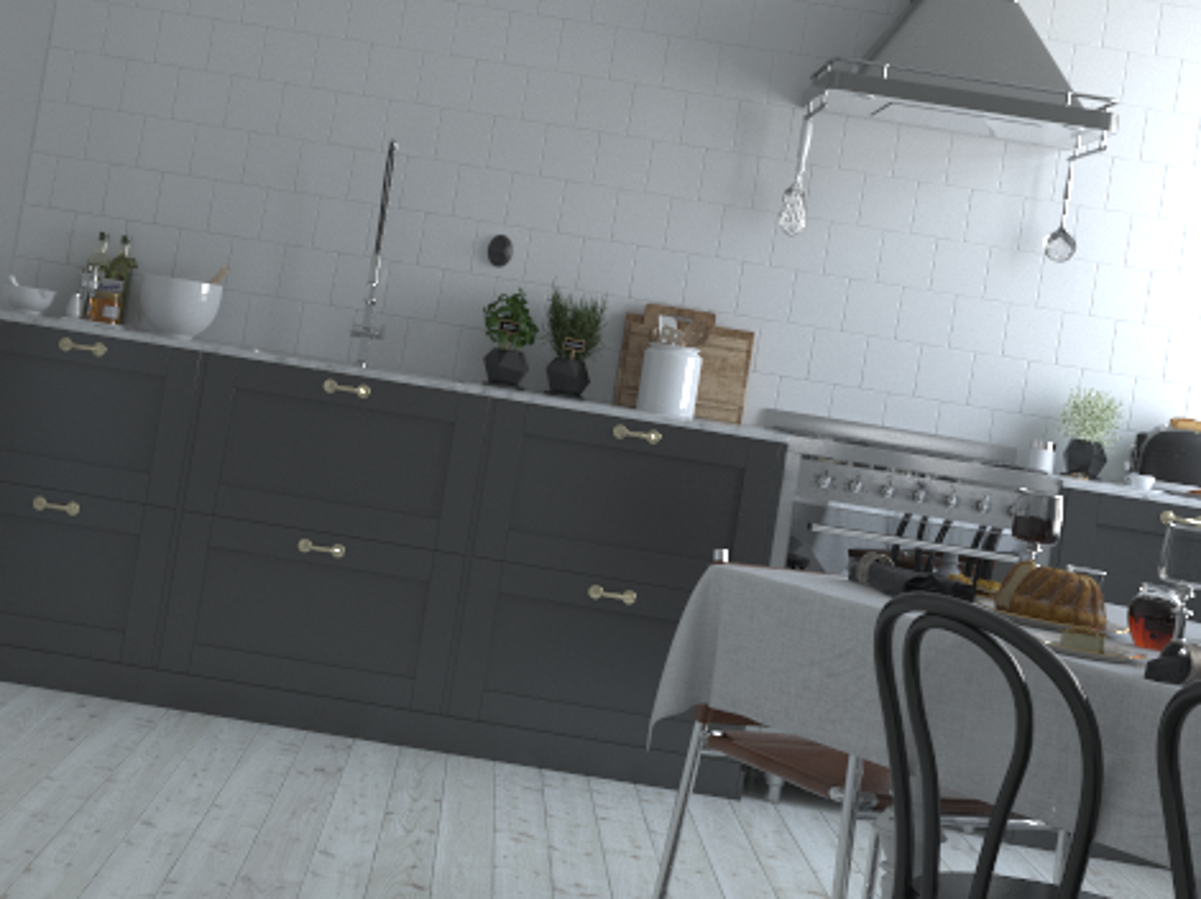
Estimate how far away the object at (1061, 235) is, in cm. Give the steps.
Opposite edges: (1072, 157), (1058, 263)
Real span ≈ 32.8 cm
Span in pixels = √((1072 − 1058)² + (263 − 157)²) = 107 px
Focal length ≈ 2270 px
Depth = focal length × real span / span in pixels = 2270 × 32.8 / 107 = 695.9 cm
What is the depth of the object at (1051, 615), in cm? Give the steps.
Opposite edges: (977, 603), (1105, 604)
Real span ≈ 21.6 cm
Span in pixels = √((1105 − 977)² + (604 − 603)²) = 128 px
Depth = focal length × real span / span in pixels = 2270 × 21.6 / 128 = 383.1 cm
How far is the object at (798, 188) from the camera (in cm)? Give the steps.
Opposite edges: (807, 112), (800, 234)
Real span ≈ 37.6 cm
Span in pixels = √((807 − 800)² + (234 − 112)²) = 122 px
Depth = focal length × real span / span in pixels = 2270 × 37.6 / 122 = 699.6 cm
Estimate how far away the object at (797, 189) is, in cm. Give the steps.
Opposite edges: (811, 113), (787, 234)
Real span ≈ 38.2 cm
Span in pixels = √((811 − 787)² + (234 − 113)²) = 123 px
Depth = focal length × real span / span in pixels = 2270 × 38.2 / 123 = 705.0 cm
